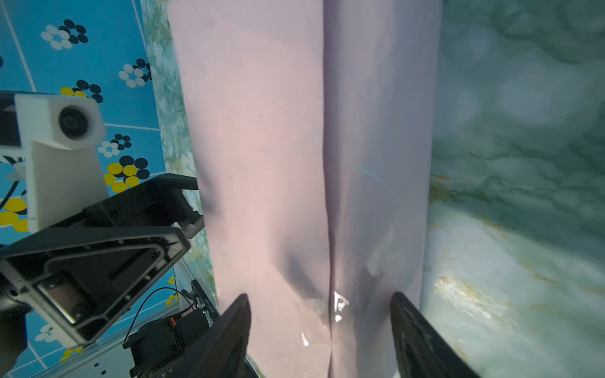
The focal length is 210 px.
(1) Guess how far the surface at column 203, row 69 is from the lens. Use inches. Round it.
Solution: I'd estimate 4 in.
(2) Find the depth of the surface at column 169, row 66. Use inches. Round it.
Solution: Roughly 14 in.
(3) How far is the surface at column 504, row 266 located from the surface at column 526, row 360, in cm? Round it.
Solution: 5 cm or so.
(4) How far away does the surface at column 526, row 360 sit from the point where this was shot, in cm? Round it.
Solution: 11 cm.
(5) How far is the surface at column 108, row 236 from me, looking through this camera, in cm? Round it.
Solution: It's roughly 13 cm from the lens.
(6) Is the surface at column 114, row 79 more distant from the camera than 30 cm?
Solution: yep
